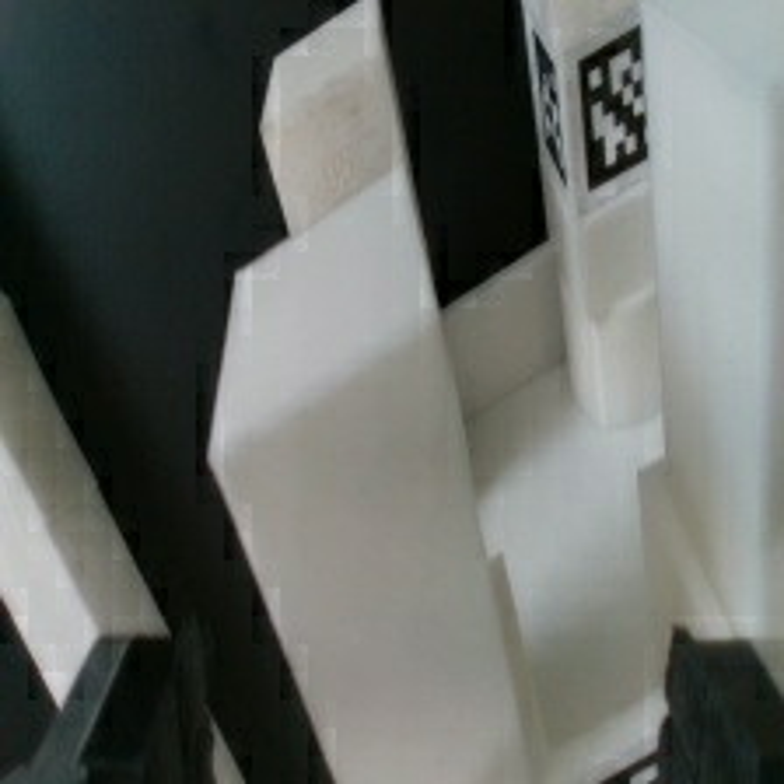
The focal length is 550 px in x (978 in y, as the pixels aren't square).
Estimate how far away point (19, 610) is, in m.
0.172
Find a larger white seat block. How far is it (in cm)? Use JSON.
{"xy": [337, 456], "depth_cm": 9.0}
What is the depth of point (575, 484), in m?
0.200
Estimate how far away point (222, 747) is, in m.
0.202
